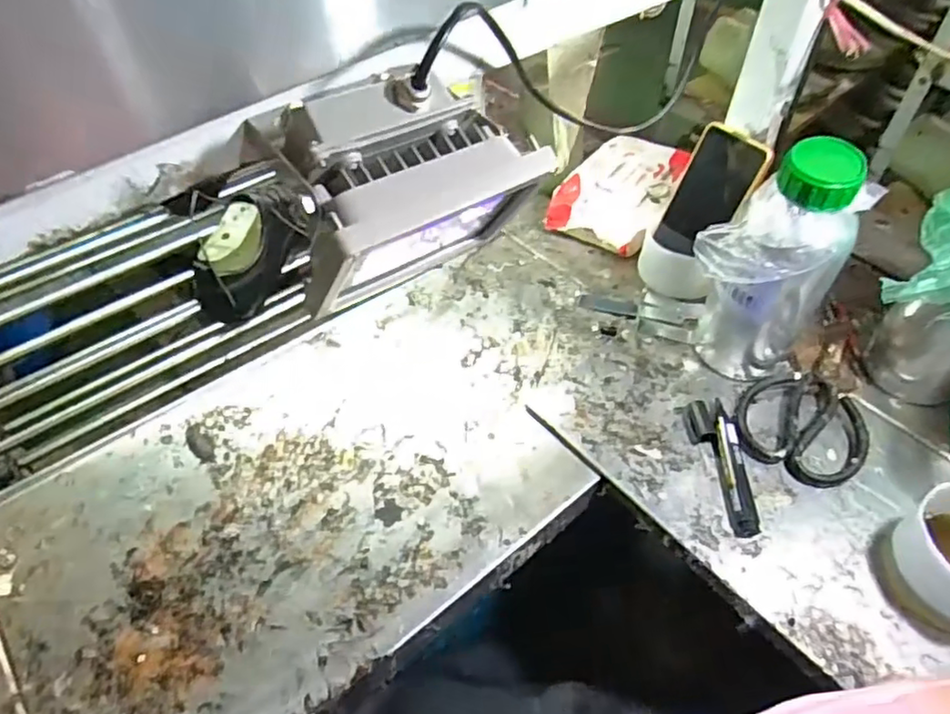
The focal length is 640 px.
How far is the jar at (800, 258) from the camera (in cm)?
52.1
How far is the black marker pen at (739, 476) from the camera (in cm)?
52.7
